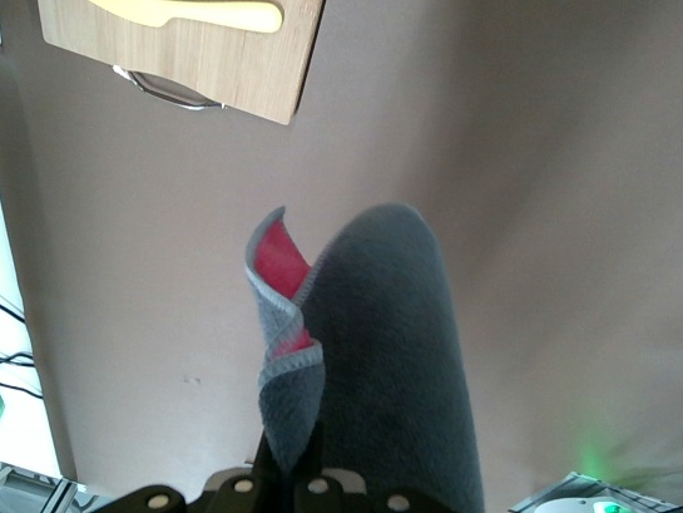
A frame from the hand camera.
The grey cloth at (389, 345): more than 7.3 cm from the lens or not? Yes.
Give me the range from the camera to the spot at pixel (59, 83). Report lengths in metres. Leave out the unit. 0.478
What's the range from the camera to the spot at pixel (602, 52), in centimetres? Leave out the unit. 38.8
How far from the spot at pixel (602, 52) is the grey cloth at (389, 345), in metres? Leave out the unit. 0.349
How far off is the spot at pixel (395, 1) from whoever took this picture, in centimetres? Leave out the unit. 38.8
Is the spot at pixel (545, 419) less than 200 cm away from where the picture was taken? Yes.
